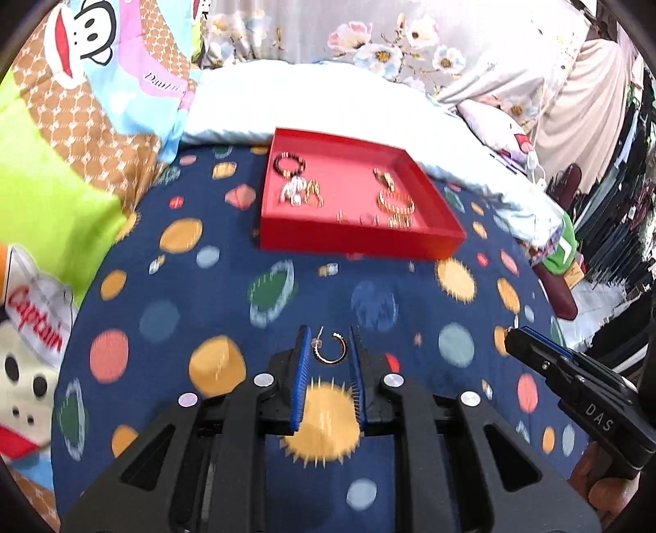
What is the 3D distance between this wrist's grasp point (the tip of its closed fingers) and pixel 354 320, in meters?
0.102

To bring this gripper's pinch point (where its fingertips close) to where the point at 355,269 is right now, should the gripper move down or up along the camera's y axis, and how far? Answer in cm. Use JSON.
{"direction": "up", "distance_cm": 3.1}

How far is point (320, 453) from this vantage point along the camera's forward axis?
0.490 feet

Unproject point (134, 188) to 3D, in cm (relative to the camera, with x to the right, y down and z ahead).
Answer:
(-26.8, -10.8, 26.1)

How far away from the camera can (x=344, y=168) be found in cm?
40.5

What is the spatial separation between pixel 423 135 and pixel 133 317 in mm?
714

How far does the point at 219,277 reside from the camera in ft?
0.736

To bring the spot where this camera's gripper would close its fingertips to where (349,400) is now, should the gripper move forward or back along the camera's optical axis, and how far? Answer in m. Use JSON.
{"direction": "forward", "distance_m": 0.051}

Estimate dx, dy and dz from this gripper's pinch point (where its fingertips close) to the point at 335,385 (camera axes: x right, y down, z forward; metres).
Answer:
(0.006, 0.061, 0.057)

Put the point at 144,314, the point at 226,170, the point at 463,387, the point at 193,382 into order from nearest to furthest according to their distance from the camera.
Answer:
the point at 193,382, the point at 144,314, the point at 463,387, the point at 226,170

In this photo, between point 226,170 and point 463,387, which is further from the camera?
point 226,170

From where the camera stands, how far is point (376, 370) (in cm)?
8.5

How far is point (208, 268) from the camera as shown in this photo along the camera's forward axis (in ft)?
0.750

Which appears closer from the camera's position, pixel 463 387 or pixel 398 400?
pixel 398 400

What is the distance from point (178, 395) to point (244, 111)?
485 mm

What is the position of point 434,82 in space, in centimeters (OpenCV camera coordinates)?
(51.5, -89.4, 90.3)

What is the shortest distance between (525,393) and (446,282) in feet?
0.597

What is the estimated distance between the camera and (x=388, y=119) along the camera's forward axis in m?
0.591

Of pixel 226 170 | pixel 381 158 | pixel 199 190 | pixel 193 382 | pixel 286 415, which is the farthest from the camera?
pixel 381 158

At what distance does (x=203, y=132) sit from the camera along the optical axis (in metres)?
0.350

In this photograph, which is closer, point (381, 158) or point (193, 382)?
point (193, 382)

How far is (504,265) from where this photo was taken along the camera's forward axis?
352mm

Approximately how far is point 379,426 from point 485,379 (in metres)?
0.225

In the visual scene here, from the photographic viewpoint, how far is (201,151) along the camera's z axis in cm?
37.0

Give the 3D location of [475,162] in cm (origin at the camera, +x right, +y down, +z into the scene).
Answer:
(41.1, -28.9, 57.7)

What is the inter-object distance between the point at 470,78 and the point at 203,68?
49.20 inches

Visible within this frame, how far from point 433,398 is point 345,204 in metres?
0.298
